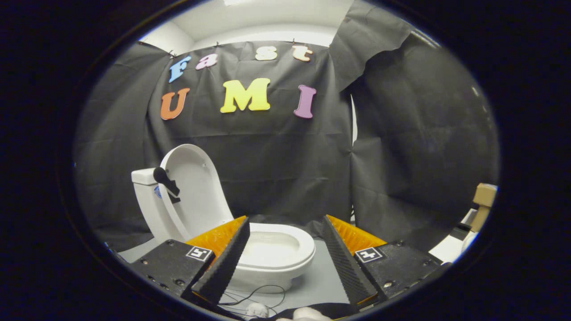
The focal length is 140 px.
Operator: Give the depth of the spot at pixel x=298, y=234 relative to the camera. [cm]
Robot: 53.3 cm
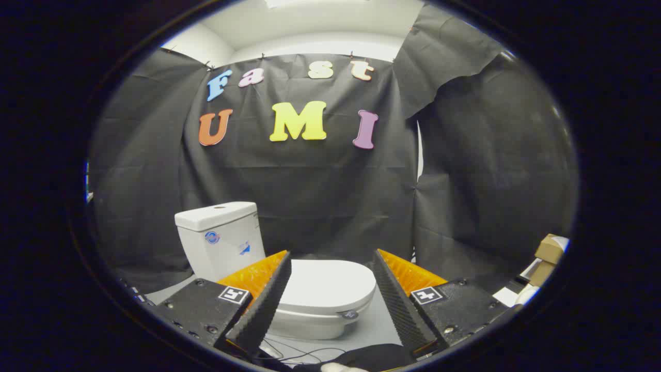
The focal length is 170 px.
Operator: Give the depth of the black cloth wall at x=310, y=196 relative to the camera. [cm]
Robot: 114.3 cm
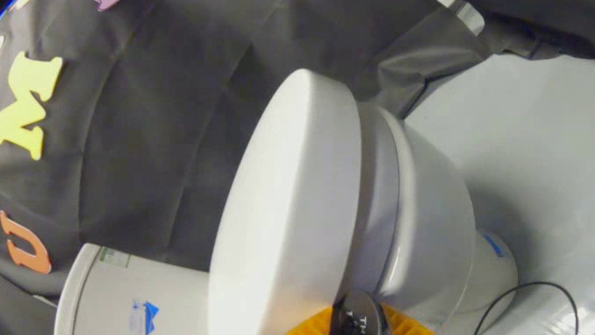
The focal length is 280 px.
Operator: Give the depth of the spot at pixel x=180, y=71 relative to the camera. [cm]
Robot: 81.3 cm
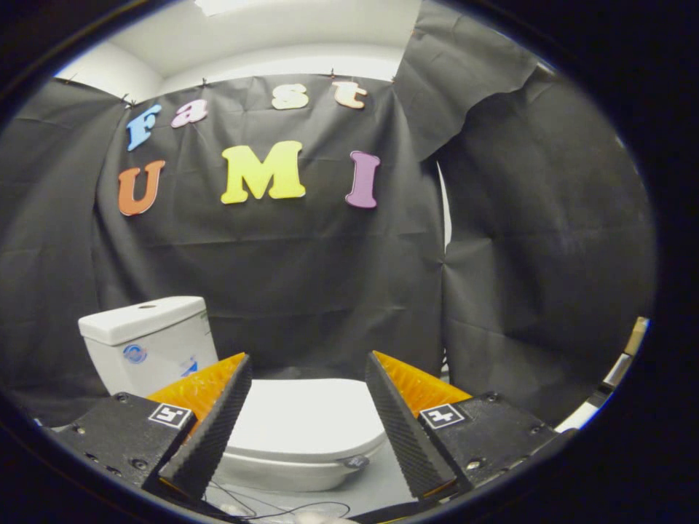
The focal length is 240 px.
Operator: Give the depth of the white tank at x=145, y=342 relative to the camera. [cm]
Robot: 28.0 cm
